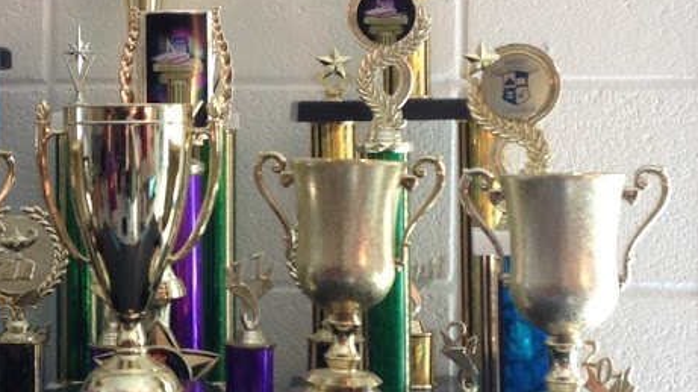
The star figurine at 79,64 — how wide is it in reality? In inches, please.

0.9 in

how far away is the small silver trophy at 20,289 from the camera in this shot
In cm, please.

173.0 cm

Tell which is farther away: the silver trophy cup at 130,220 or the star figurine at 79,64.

the star figurine

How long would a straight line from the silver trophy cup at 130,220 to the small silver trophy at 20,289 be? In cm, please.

20.5 cm

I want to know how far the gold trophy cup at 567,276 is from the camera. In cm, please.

151.9 cm

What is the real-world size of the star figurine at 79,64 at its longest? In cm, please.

7.3 cm

